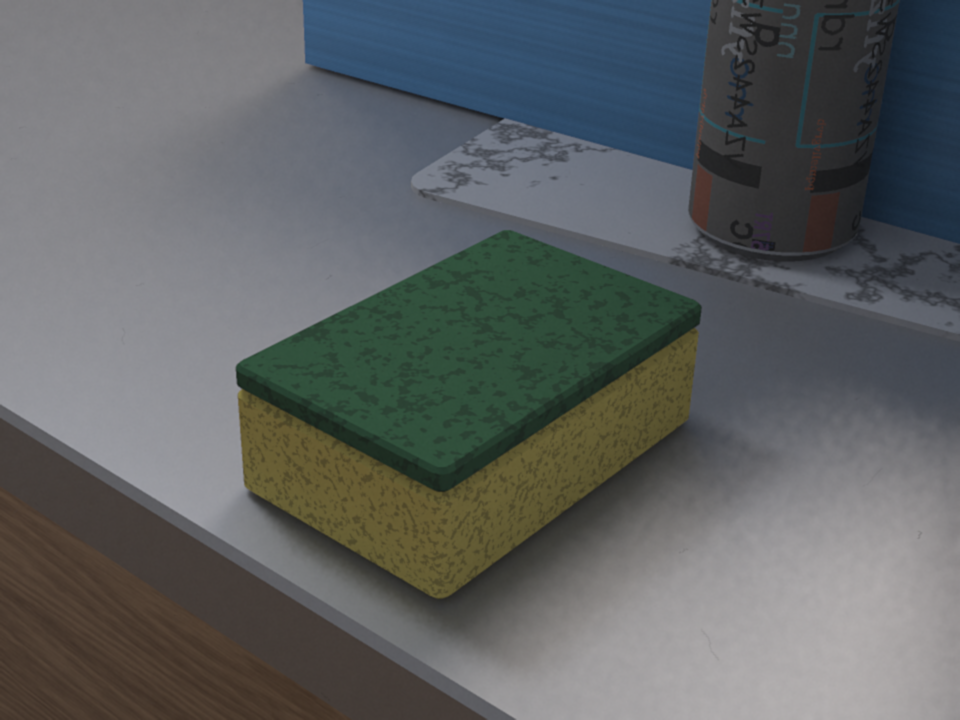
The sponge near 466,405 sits 29.8 cm from the camera.
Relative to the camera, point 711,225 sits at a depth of 43.3 cm.
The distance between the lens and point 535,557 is 30.9 cm.
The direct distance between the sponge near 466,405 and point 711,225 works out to 16.2 cm.
